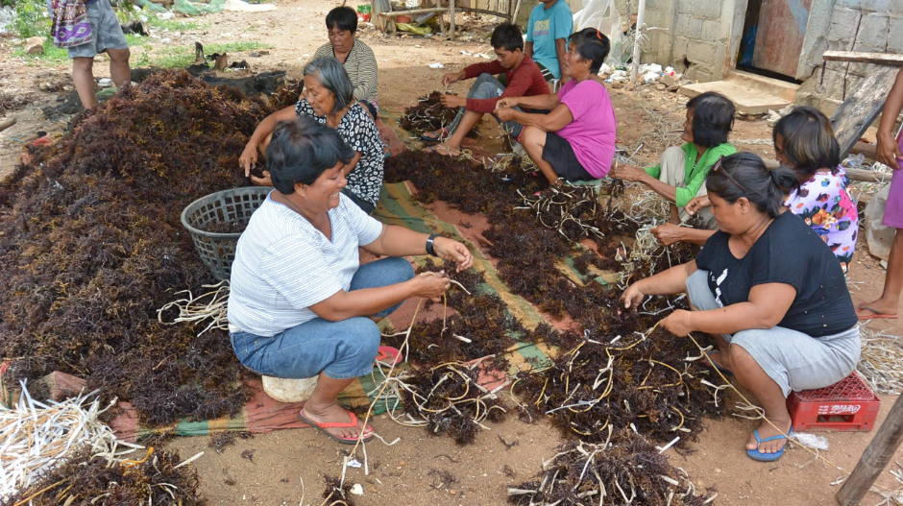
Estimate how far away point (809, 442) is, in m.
2.656
